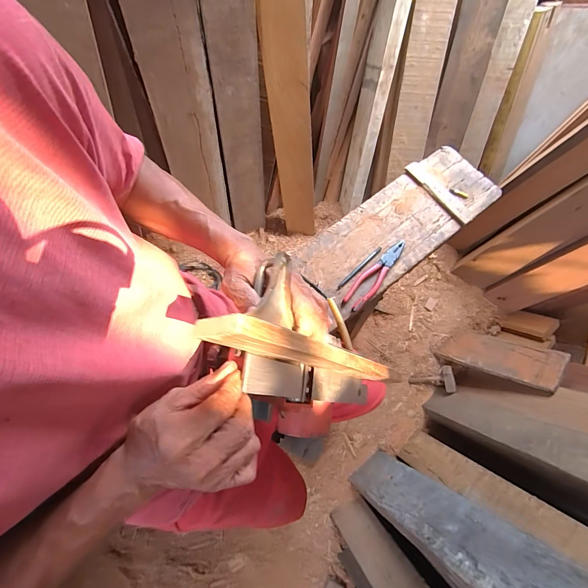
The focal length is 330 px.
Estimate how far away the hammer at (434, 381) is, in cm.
115.5
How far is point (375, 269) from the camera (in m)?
0.689
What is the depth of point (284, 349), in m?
0.342
